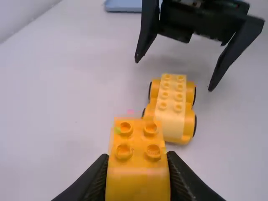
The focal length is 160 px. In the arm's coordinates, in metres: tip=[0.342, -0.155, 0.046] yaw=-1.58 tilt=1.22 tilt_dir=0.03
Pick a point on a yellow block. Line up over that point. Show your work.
Yellow block: pixel (138, 182)
Going straight down, the gripper lands at: (138, 161)
Error right in the picture ~ 0.000 m
Error up in the picture ~ -0.013 m
Picture right, in the arm's axes = (cos(yaw), sin(yaw)) = (cos(-1.58), sin(-1.58)) = (-0.009, -1.000)
Picture up, in the arm's axes = (-sin(yaw), cos(yaw)) = (1.000, -0.009)
Move = error right * picture right + error up * picture up = 0.000 * (-0.009, -1.000) + (-0.013) * (1.000, -0.009) = (-0.013, 0.000) m
Target = tip + move = (0.342, -0.155) + (-0.013, 0.000) = (0.329, -0.155) m
Distance to move = sqrt((-0.013)**2 + 0.000**2) = 0.013 m
Lined up to begin with (within 0.02 m)? 0.013 < 0.02, so yes
